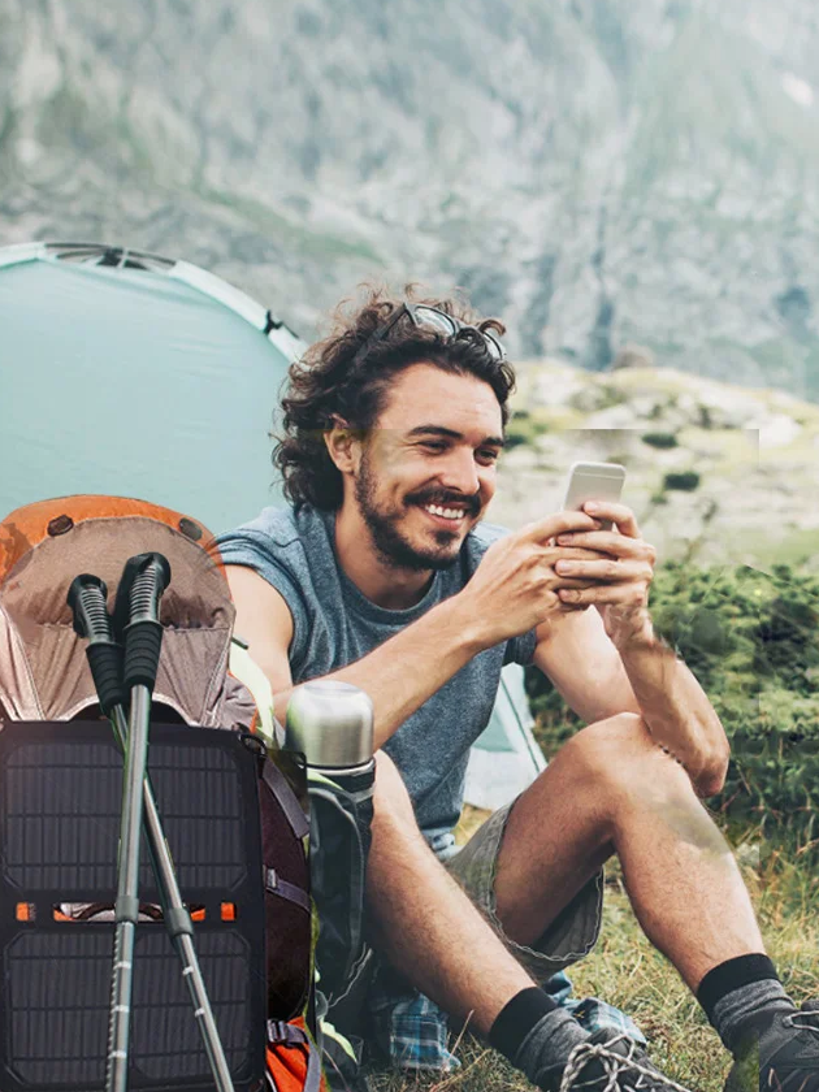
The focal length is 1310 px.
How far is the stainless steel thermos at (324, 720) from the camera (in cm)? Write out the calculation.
Edges: (329, 680), (329, 770)
Actual size parallel to the image plane ≈ 11.7 cm
Size in the image = 770 - 680 = 90 px
Distance from the camera = focal length * actual size / size in the image = 1310 * 11.7 / 90 = 170.3 cm
